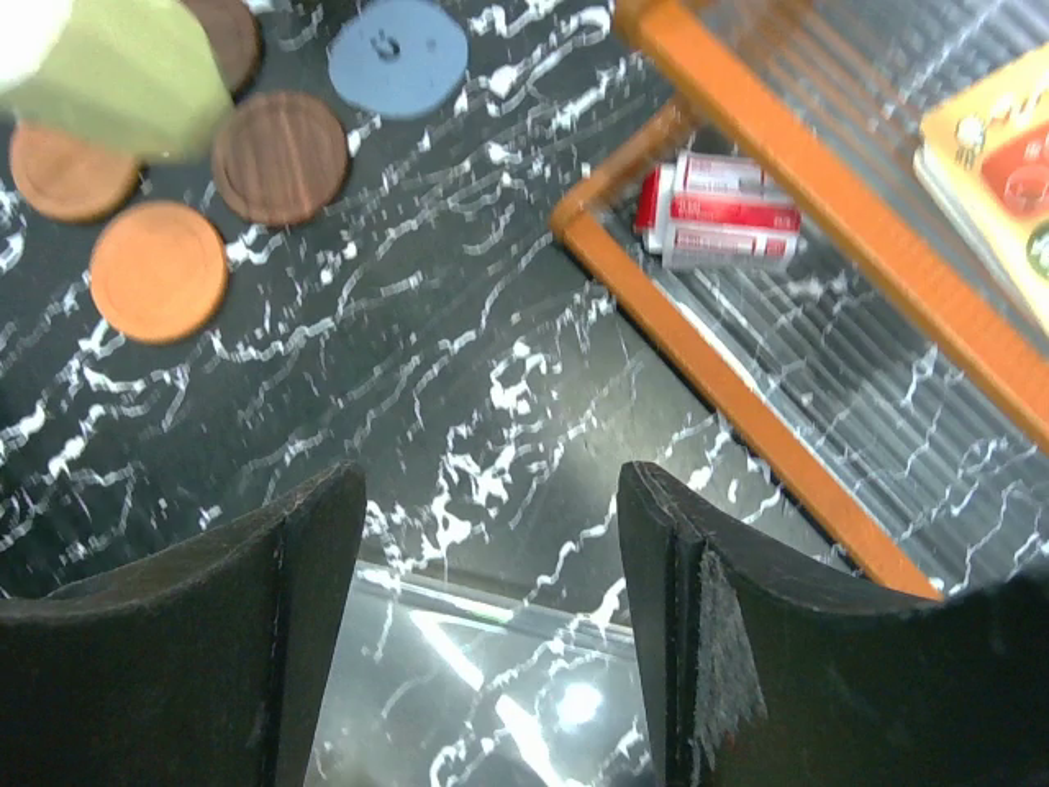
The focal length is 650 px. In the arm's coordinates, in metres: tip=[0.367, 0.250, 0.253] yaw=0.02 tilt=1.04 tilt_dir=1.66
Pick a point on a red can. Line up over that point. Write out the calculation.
Red can: at (713, 213)
Spot straight below the gripper: (546, 491)
Offset right in the picture ≈ 0.093 m
Offset up in the picture ≈ 0.145 m
Picture right, in the arm's axes = (cos(yaw), sin(yaw)) = (cos(0.02), sin(0.02)) = (1.000, 0.020)
Picture up, in the arm's axes = (-sin(yaw), cos(yaw)) = (-0.020, 1.000)
Move = offset right × picture right + offset up × picture up = 0.093 × (1.000, 0.020) + 0.145 × (-0.020, 1.000) = (0.090, 0.147) m
New position = tip + move = (0.367, 0.250) + (0.090, 0.147) = (0.457, 0.397) m
Length of the move = √(0.090² + 0.147²) = 0.172 m
Lined up before moving (within 0.02 m)? 0.172 ≥ 0.02, so no
